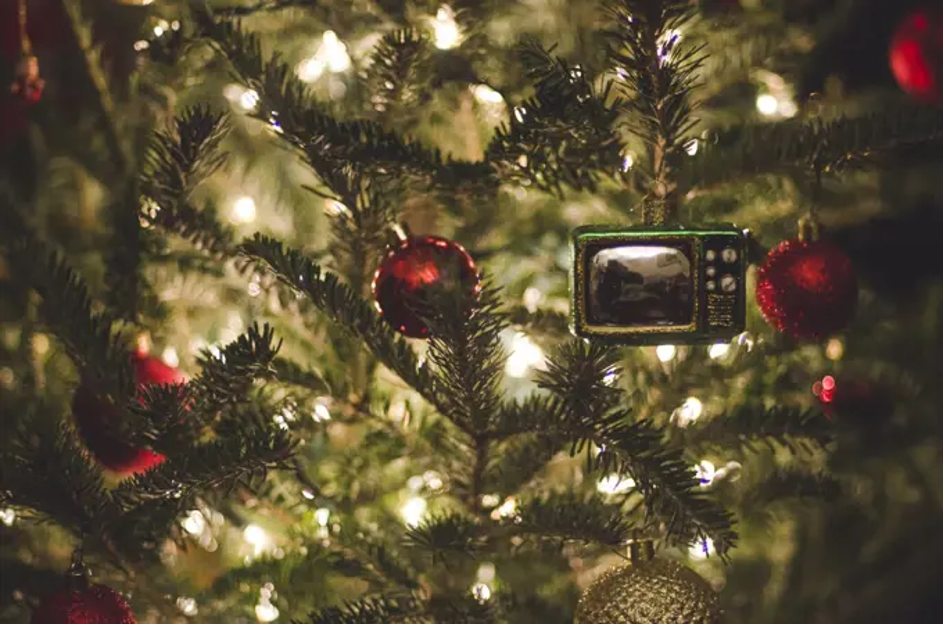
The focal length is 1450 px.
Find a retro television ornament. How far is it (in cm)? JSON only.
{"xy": [659, 283], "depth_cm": 70.1}
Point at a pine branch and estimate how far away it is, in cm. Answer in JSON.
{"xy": [321, 125], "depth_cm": 71.7}
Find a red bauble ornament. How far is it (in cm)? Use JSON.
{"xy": [107, 411], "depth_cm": 79.0}
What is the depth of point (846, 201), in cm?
106.4
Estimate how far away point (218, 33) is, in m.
0.737
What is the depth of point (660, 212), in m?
0.713
